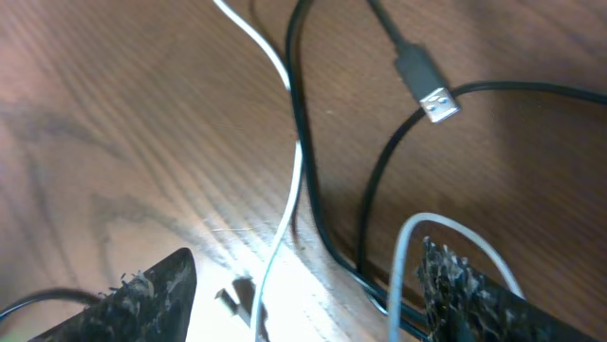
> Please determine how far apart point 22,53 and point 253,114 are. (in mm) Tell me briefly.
Estimated: 188 millimetres.
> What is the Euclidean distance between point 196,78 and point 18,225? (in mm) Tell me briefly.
About 155 millimetres, straight-line.
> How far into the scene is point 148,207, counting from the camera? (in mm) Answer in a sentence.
It's 183 millimetres away.
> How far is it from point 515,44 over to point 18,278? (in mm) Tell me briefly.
Approximately 320 millimetres.
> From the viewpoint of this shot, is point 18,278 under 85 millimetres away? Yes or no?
No
